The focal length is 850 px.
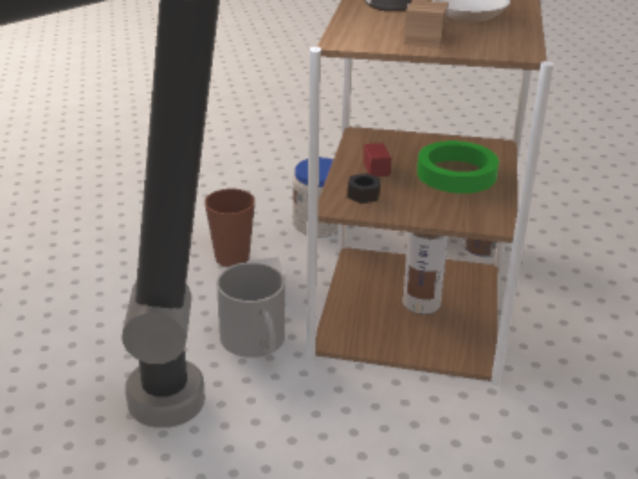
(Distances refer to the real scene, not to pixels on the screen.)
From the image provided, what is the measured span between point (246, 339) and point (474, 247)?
0.426 m

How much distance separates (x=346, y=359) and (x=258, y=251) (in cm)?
29.2

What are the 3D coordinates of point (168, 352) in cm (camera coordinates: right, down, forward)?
(-17.4, 13.1, 98.4)

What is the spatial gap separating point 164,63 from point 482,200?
0.458 meters

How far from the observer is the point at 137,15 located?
237.6 centimetres

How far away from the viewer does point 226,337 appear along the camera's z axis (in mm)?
1155

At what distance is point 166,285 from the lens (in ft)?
3.112

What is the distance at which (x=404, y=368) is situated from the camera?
3.758 ft

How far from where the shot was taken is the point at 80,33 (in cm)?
224.8

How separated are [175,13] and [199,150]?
0.152 metres

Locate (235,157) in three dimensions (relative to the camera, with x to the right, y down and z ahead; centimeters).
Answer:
(-16.2, -15.9, 164.6)

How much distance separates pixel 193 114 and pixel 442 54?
27.5cm

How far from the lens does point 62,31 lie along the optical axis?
2.260 metres

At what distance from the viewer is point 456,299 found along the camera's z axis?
1263mm

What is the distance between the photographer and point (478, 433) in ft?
3.457

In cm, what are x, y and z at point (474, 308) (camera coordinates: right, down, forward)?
(22.1, 9.8, 124.6)

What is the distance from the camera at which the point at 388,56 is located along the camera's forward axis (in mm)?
919
